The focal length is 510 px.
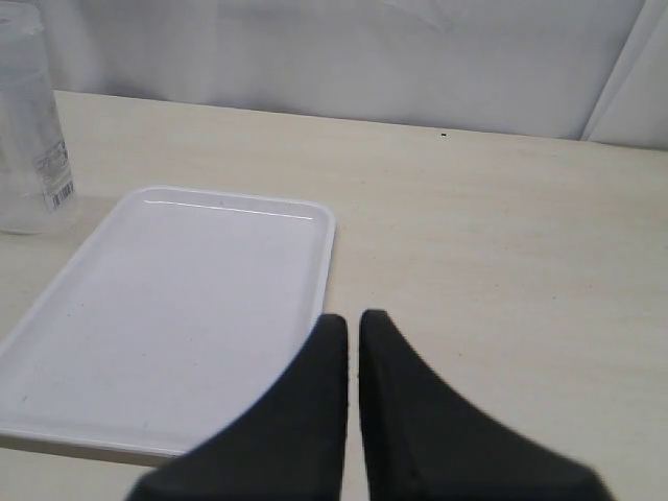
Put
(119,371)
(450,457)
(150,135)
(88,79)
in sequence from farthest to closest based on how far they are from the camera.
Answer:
(88,79)
(150,135)
(119,371)
(450,457)

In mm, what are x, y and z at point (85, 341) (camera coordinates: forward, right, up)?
(332, -159, -72)

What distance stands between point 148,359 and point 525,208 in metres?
0.38

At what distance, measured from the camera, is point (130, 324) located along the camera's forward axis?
34.8 cm

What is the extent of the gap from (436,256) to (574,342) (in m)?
0.12

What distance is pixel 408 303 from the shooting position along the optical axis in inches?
15.25

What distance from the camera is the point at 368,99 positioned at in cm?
65.7

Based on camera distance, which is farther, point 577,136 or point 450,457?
point 577,136

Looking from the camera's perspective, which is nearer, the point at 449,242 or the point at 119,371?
the point at 119,371

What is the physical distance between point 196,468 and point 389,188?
0.48 meters

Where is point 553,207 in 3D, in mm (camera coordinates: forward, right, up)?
(522, 223, 23)

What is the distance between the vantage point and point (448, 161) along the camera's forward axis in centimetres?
58.8

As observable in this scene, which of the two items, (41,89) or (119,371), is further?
(41,89)

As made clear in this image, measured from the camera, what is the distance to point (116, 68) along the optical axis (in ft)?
2.19

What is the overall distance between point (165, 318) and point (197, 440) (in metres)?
0.11

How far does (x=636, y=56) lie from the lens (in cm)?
60.3

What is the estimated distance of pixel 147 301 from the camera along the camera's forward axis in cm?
36.8

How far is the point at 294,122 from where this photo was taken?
0.64 metres

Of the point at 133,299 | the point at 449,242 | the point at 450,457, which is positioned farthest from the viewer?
the point at 449,242

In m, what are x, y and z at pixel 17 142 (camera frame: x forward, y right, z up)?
(0.380, -0.230, 0.064)

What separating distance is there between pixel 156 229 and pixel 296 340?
0.19 meters

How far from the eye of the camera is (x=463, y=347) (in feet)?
1.17

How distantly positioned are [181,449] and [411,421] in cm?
22.4
